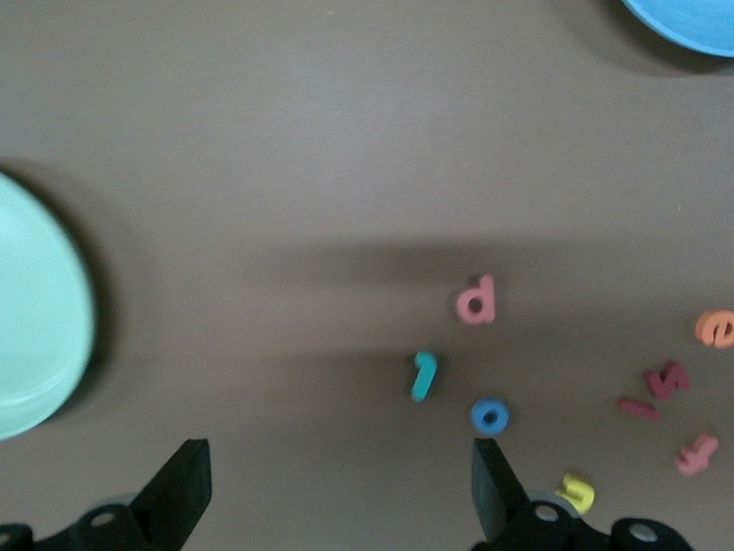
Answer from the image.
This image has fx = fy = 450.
To line up on the plate at x=47, y=297, the camera view shows the gripper should go up.
The TCP must translate sideways to align with the plate at x=47, y=297, by 0.214 metres to the left.
Only counting the approach direction, the plate at x=47, y=297 is forward of the fingertip plane by 0.145 metres.
